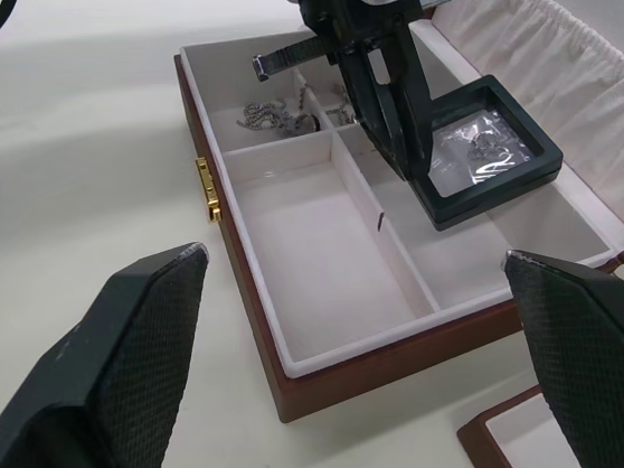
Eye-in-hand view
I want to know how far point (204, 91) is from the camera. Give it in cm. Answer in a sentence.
Looking through the camera, point (204, 91) is about 29.3 centimetres away.

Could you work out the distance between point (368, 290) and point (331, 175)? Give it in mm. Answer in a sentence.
Measured in 3D, the distance from point (368, 290) to point (331, 175) is 84 millimetres.

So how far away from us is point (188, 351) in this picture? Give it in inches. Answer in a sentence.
The range from the camera to point (188, 351) is 3.6 inches.

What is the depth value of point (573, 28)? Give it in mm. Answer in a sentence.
Along the camera's viewing axis, point (573, 28) is 226 millimetres out.

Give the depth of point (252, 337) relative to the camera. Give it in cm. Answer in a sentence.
The distance from the camera to point (252, 337) is 22.1 centimetres.

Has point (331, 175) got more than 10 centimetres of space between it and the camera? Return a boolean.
true

